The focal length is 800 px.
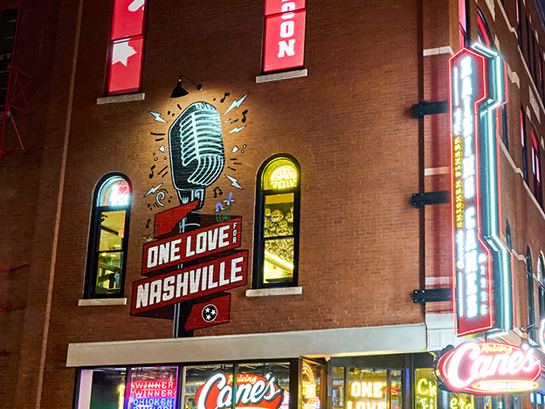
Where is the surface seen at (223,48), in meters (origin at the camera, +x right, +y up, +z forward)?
(-1.04, 3.45, 18.38)

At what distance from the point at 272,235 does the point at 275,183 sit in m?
1.14

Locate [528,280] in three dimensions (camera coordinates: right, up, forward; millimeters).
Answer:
(7320, -2150, 22177)

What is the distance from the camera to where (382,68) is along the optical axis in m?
16.6

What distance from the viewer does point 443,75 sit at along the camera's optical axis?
1597cm

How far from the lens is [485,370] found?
13.6m

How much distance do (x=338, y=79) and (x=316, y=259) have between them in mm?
3872

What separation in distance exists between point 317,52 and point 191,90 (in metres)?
3.04

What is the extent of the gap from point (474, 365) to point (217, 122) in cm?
756

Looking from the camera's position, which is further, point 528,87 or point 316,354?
point 528,87

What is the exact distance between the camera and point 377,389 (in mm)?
16614

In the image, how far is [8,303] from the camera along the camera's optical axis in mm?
18805

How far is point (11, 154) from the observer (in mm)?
20068

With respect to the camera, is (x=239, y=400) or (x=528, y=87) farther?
(x=528, y=87)

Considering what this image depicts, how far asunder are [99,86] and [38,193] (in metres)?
2.83

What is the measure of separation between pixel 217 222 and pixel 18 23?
8070 mm

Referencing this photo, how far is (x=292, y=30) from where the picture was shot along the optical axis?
58.5 feet

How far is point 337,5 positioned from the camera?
17.5 metres

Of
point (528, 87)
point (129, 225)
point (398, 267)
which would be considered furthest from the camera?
point (528, 87)

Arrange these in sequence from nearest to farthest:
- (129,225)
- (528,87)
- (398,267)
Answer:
(398,267), (129,225), (528,87)

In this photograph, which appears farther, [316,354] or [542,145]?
[542,145]

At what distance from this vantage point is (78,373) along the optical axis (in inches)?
692

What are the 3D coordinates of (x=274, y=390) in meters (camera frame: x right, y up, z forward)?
(0.06, -3.59, 15.48)
